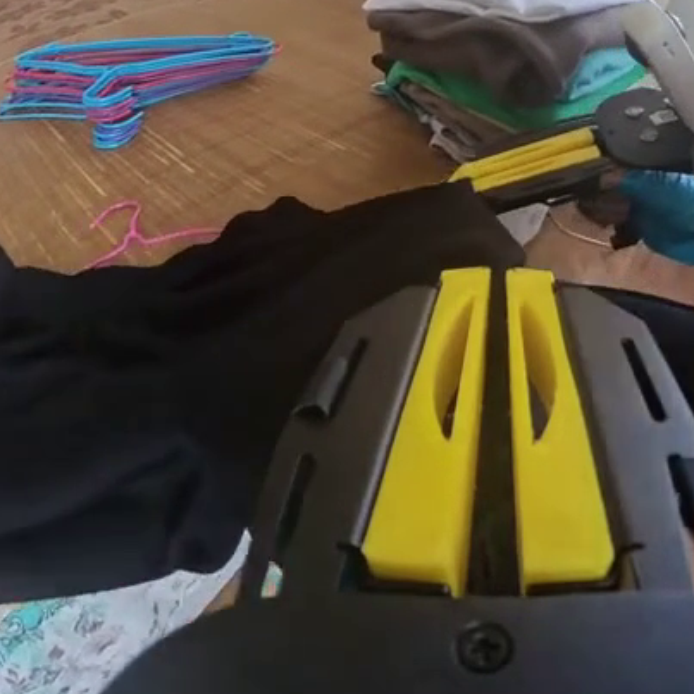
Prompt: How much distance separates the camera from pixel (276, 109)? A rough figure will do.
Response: Around 26 inches

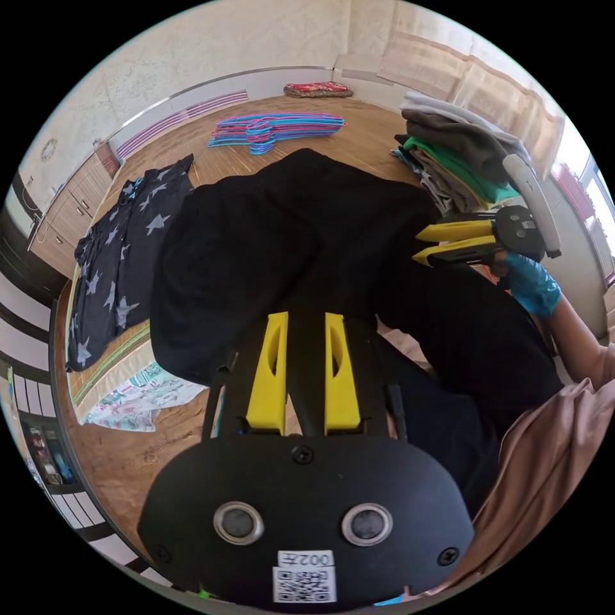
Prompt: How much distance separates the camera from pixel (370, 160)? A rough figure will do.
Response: Around 15 inches

